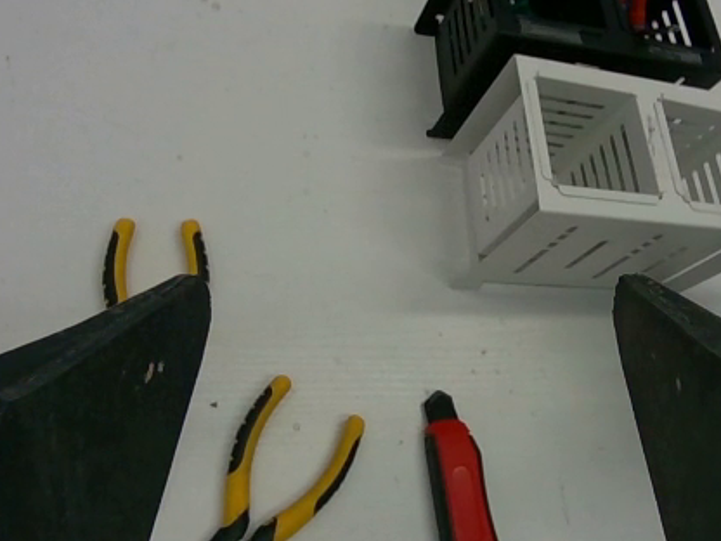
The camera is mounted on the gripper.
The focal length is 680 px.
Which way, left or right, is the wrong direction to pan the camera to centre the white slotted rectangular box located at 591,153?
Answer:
Left.
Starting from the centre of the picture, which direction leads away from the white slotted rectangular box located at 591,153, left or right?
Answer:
Left.
